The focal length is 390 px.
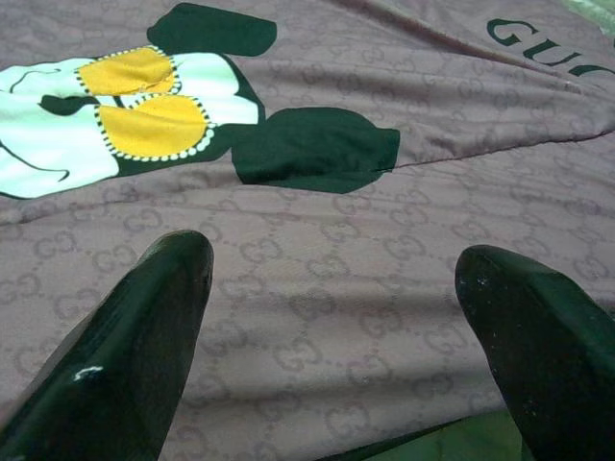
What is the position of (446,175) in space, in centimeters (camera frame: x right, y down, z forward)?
(7.9, -3.2, 22.5)

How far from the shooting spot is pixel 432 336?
0.575 ft

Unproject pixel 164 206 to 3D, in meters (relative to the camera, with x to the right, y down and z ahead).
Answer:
(-0.068, -0.011, 0.180)

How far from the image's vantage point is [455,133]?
25.4 centimetres

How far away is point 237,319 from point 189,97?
177 millimetres

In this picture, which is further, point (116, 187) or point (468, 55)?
point (468, 55)

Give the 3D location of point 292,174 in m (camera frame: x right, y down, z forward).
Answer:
(-0.010, -0.032, 0.221)

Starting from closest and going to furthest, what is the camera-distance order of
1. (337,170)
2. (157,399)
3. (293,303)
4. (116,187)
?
(157,399) → (293,303) → (116,187) → (337,170)

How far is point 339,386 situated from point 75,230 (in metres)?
0.13

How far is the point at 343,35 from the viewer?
34.9 cm

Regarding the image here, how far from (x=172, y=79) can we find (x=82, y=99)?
0.06 m

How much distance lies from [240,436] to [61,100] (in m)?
0.24

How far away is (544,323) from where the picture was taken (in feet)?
0.22

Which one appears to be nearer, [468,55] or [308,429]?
[308,429]

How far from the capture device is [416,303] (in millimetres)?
174

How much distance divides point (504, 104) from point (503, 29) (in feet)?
0.53

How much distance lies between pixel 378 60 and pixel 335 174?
152 millimetres

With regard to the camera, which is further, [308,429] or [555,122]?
[555,122]

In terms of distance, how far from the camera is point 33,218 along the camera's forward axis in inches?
7.06

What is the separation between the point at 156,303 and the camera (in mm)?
66

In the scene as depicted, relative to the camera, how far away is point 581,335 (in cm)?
6.0

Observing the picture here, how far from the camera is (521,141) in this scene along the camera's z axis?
25.5 cm

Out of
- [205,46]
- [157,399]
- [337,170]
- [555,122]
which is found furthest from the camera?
[205,46]
